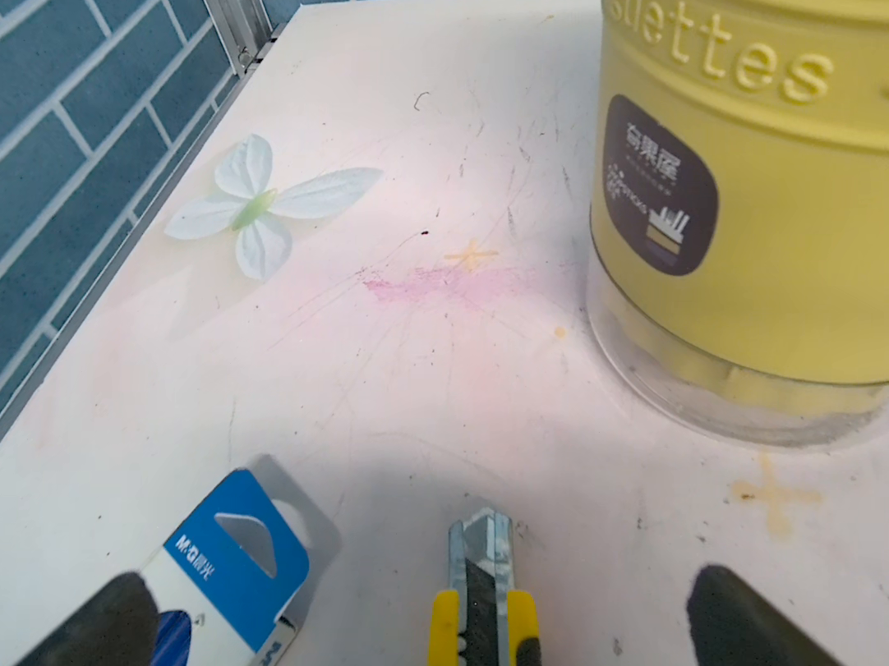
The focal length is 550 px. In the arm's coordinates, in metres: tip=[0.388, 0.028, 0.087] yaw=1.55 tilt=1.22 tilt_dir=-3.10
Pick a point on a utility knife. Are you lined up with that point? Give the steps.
Utility knife: pixel (481, 623)
Where the gripper would land, going straight down: (458, 654)
Gap right in the image ≈ 0.007 m
Gap up in the image ≈ 0.007 m
Image right, in the arm's axes = (cos(yaw), sin(yaw)) = (cos(1.55), sin(1.55)) = (0.021, 1.000)
Image up, in the arm's axes = (-sin(yaw), cos(yaw)) = (-1.000, 0.021)
Move = gap right * image right + gap up * image up = 0.007 * (0.021, 1.000) + 0.007 * (-1.000, 0.021) = (-0.007, 0.007) m
New position = tip + move = (0.388, 0.028) + (-0.007, 0.007) = (0.381, 0.035) m
Distance to move = sqrt((-0.007)^2 + 0.007^2) = 0.010 m
Lined up (within 0.02 m)? 0.010 < 0.02, so yes
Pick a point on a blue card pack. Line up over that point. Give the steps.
Blue card pack: pixel (238, 561)
Where the gripper would land, going straight down: (458, 654)
Gap right in the image ≈ -0.063 m
Gap up in the image ≈ 0.023 m
Image right, in the arm's axes = (cos(yaw), sin(yaw)) = (cos(1.55), sin(1.55)) = (0.021, 1.000)
Image up, in the arm's axes = (-sin(yaw), cos(yaw)) = (-1.000, 0.021)
Move = gap right * image right + gap up * image up = -0.063 * (0.021, 1.000) + 0.023 * (-1.000, 0.021) = (-0.024, -0.063) m
New position = tip + move = (0.388, 0.028) + (-0.024, -0.063) = (0.364, -0.035) m
Distance to move = sqrt((-0.024)^2 + (-0.063)^2) = 0.067 m
Lined up to begin with (within 0.02 m)? 0.067 >= 0.02, so no
